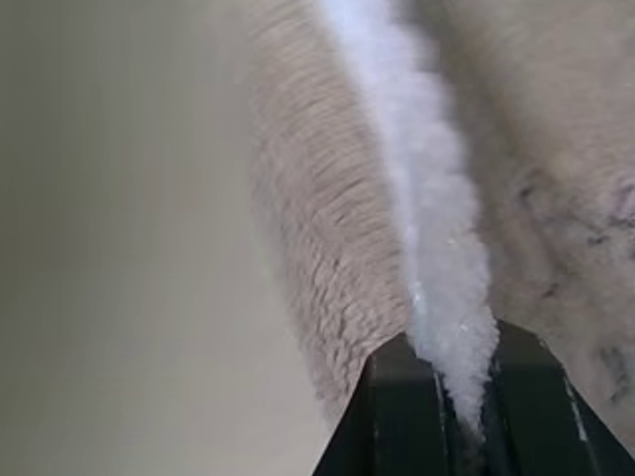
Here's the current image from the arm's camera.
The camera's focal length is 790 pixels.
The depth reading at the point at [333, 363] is 5 in.
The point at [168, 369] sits 7 in from the camera.
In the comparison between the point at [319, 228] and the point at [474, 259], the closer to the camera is the point at [474, 259].
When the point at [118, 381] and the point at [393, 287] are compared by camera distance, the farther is the point at [118, 381].
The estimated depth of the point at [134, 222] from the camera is 7 in.
